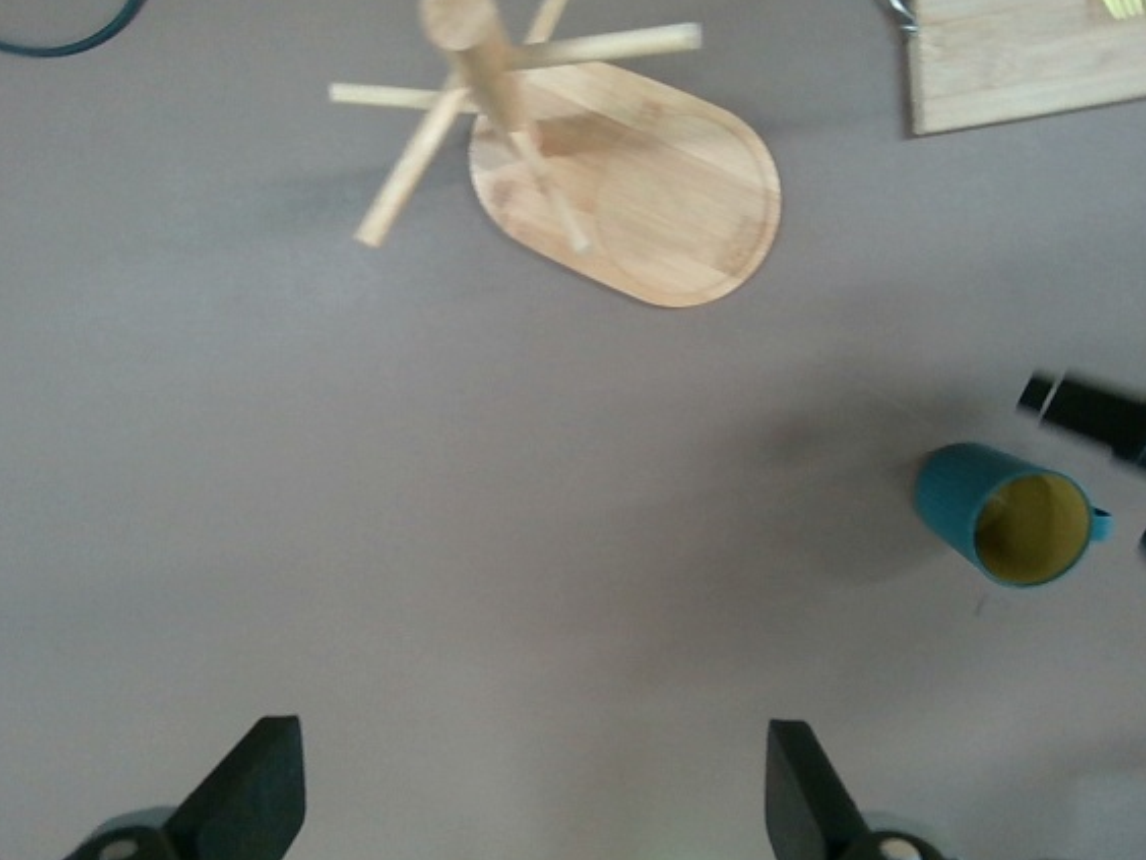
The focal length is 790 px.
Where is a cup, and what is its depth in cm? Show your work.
Pixel: (1016, 519)
Edge pixels: (932, 451), (1076, 564)
Span in the image = sqrt((1076 - 932)^2 + (564 - 451)^2) = 183 px
Real span: about 12.2 cm
Distance = focal length * real span / span in the image = 790 * 12.2 / 183 = 52.7 cm
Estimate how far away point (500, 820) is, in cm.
67.9
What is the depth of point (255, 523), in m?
0.614
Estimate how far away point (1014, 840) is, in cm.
68.2
